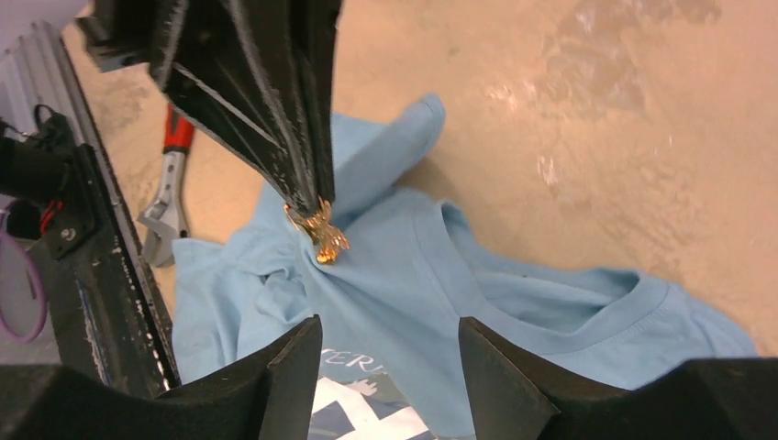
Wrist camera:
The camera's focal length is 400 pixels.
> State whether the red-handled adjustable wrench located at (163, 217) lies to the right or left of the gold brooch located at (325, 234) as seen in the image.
left
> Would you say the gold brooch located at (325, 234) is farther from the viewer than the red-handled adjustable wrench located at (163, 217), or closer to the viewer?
closer
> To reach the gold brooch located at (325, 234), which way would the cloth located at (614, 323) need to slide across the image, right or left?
left
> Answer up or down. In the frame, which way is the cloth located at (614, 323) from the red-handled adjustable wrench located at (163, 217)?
down
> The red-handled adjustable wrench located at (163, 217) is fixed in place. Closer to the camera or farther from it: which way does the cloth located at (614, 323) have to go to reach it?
farther
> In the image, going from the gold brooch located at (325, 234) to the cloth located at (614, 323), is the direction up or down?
down
